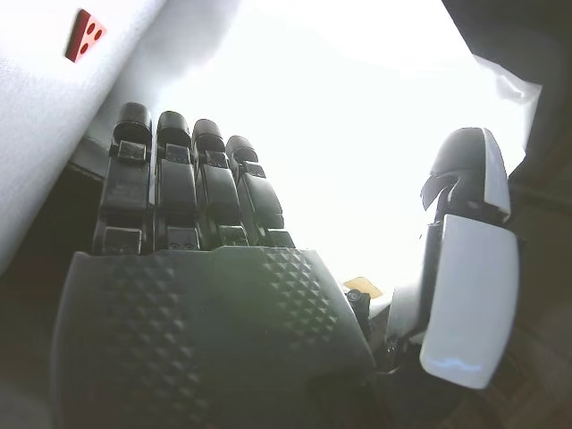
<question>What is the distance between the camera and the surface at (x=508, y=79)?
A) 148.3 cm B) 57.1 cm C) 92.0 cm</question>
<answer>B) 57.1 cm</answer>
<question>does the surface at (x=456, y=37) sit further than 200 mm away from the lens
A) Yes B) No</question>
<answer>A) Yes</answer>
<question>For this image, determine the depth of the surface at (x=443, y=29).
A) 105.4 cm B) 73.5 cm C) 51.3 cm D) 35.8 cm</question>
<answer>C) 51.3 cm</answer>
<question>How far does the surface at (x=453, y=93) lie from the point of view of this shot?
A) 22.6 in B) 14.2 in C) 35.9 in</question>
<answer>A) 22.6 in</answer>
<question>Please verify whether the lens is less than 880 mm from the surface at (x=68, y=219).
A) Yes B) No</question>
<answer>A) Yes</answer>
